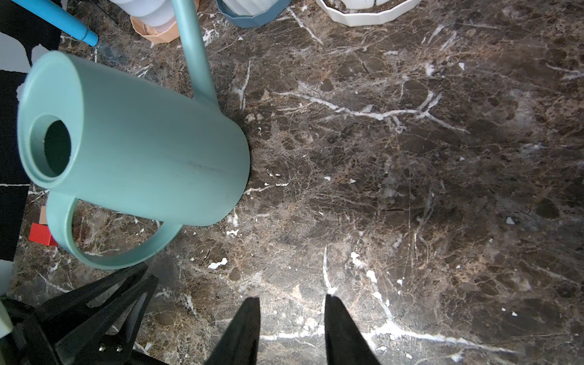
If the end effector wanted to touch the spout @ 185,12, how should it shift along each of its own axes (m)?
Move 0.094 m left, 0.137 m up and 0.164 m forward.
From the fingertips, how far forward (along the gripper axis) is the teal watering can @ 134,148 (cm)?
Still 9.0 cm.
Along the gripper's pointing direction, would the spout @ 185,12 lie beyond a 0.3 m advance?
No.
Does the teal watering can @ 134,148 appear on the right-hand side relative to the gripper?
No.
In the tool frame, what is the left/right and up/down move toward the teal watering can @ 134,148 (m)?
Shift 0.121 m left and 0.042 m up.
